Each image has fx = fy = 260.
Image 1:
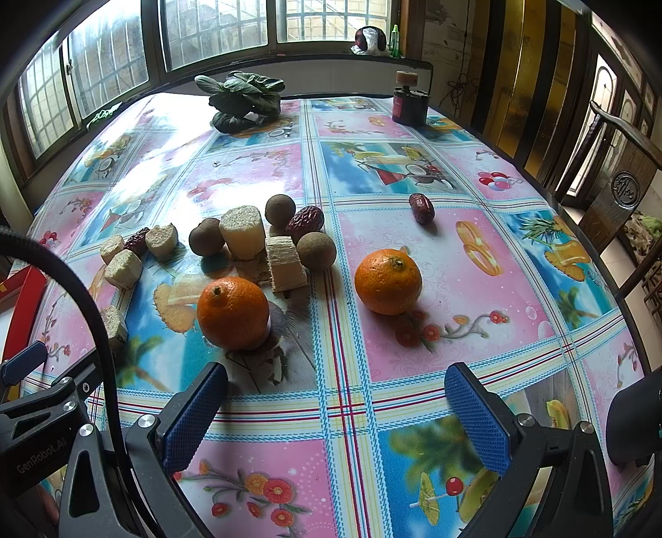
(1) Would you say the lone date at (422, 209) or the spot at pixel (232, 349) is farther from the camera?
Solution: the lone date at (422, 209)
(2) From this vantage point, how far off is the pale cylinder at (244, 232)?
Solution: 0.137 meters
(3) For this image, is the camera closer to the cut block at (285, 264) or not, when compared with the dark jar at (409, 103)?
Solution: yes
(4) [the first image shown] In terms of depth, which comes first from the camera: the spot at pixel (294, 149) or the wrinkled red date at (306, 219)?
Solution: the wrinkled red date at (306, 219)
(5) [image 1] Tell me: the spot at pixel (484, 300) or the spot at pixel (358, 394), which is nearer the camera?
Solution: the spot at pixel (358, 394)
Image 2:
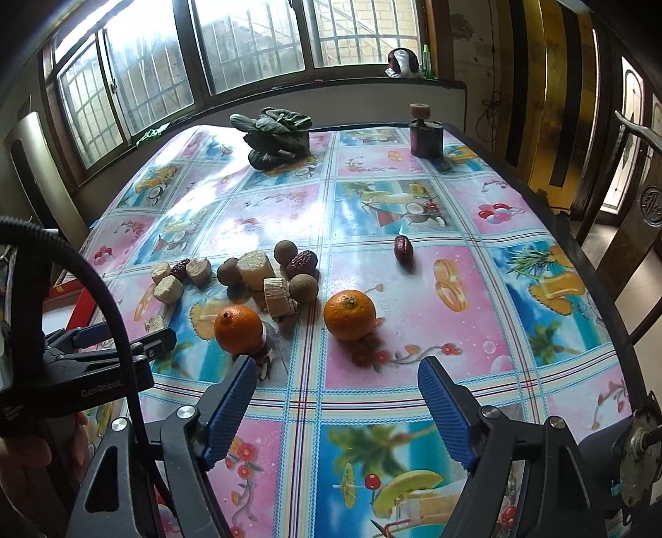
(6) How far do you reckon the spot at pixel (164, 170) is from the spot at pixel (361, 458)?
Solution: 0.589 meters
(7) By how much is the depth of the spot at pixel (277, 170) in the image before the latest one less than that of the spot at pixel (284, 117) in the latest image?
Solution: 0.188 meters
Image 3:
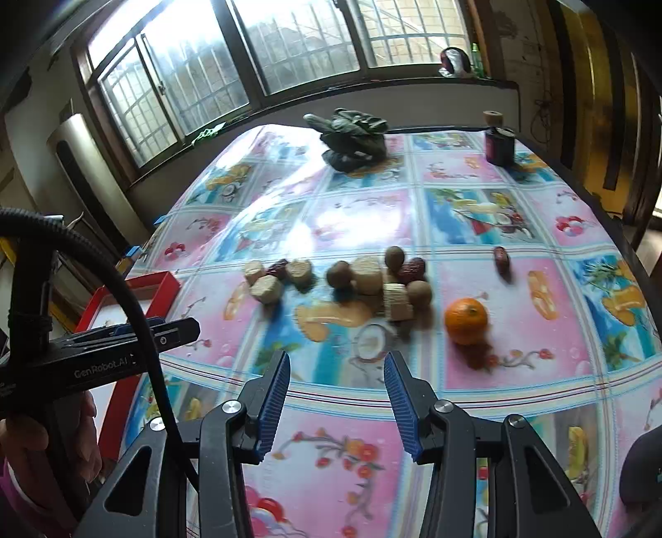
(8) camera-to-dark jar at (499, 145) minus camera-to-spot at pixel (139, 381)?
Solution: 0.073 meters
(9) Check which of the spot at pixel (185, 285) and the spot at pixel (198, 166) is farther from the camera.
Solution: the spot at pixel (198, 166)
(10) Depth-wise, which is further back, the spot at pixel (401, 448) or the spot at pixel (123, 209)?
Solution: the spot at pixel (123, 209)
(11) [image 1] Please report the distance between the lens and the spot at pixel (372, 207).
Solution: 0.188 meters
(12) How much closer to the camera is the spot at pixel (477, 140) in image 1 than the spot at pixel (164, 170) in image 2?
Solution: 0.113 meters
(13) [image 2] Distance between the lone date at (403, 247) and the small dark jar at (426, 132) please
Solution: 0.272 meters
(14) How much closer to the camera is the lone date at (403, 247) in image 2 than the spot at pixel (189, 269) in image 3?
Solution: 0.145 meters
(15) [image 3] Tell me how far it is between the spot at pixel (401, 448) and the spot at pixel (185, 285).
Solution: 0.337 meters
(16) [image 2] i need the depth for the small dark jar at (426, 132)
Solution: 0.332 meters
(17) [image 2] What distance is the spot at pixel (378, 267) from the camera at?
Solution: 0.214 meters
